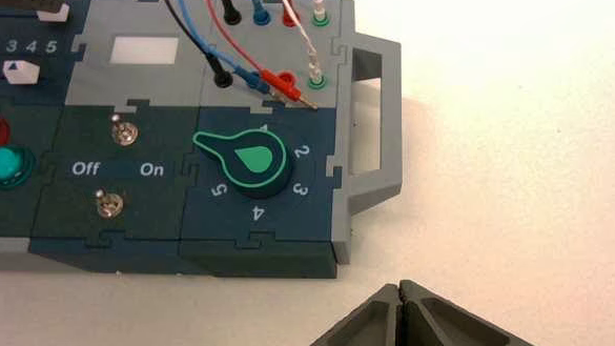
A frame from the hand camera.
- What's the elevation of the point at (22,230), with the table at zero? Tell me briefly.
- Measured up from the table, the point at (22,230) is at 85mm.
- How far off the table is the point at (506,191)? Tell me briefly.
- Relative to the table, the height of the point at (506,191) is 0mm.
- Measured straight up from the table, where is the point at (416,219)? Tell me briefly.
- Measured up from the table, the point at (416,219) is at 0mm.
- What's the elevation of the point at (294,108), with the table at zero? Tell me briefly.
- Relative to the table, the height of the point at (294,108) is 85mm.
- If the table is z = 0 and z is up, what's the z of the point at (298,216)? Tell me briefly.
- The point at (298,216) is 85mm above the table.
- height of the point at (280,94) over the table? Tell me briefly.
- Measured up from the table, the point at (280,94) is at 86mm.
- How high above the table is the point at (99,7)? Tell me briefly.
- The point at (99,7) is 85mm above the table.
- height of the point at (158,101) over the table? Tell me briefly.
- The point at (158,101) is 85mm above the table.
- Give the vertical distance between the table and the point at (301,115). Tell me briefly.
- Measured up from the table, the point at (301,115) is at 85mm.
